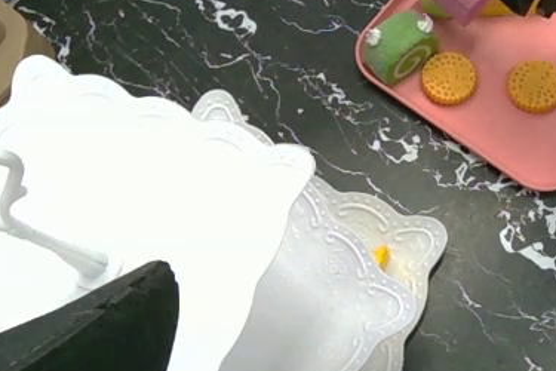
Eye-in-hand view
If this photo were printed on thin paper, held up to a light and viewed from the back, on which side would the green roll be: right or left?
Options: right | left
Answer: left
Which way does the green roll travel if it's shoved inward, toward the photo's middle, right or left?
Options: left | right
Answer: left
